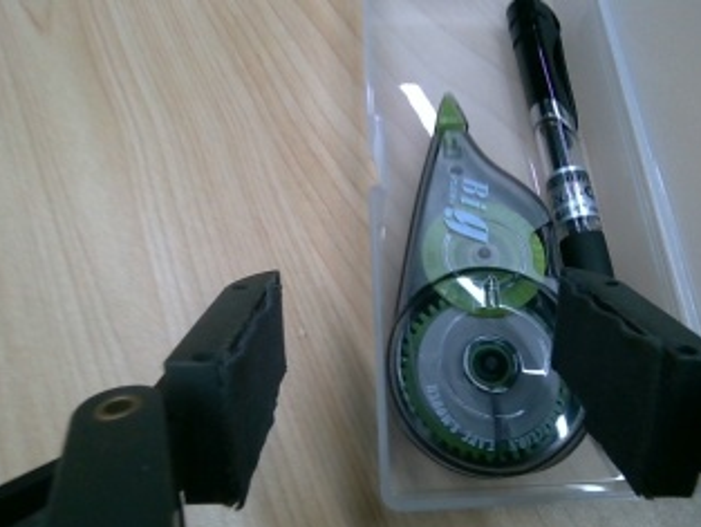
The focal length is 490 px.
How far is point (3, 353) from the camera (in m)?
0.125
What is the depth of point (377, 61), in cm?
16.2
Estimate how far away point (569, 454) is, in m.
0.120
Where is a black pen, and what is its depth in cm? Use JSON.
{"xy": [534, 23], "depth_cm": 15.5}
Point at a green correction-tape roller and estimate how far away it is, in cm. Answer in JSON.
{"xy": [487, 407], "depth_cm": 11.3}
